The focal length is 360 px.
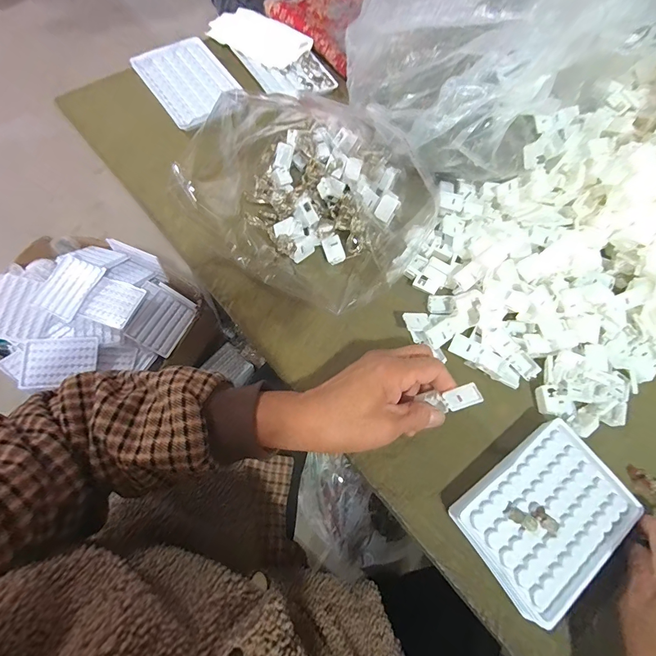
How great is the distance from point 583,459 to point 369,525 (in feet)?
1.745

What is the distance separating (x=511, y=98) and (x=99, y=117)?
45.3 cm

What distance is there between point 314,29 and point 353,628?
736 mm

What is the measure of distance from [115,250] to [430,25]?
743 millimetres

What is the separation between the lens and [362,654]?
1.270 feet

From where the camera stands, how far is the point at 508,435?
1.113 ft

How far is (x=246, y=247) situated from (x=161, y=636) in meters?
0.312

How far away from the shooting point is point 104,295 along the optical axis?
0.752 metres

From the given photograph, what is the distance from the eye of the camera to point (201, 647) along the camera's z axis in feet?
0.663

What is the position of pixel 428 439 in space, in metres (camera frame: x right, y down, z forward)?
(0.092, 0.101, 0.332)

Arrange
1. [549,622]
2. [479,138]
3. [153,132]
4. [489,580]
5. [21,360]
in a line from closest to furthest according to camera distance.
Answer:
[549,622]
[489,580]
[479,138]
[153,132]
[21,360]

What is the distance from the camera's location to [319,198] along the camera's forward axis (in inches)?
15.01

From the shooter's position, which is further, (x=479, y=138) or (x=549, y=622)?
(x=479, y=138)

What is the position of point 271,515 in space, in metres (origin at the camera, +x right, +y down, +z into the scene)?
(-0.067, 0.220, 0.429)

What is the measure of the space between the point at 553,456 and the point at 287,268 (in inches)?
11.81

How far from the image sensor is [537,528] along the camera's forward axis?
28.6 cm

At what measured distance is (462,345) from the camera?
348 mm

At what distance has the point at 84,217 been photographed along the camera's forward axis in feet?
4.202

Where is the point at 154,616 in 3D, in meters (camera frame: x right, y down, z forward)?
(-0.093, 0.155, 0.196)

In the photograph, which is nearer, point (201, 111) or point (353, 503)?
point (201, 111)

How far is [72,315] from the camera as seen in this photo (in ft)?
2.365

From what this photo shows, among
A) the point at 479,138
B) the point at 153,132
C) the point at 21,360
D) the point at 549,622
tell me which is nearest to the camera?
the point at 549,622

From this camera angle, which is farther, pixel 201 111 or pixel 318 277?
pixel 201 111
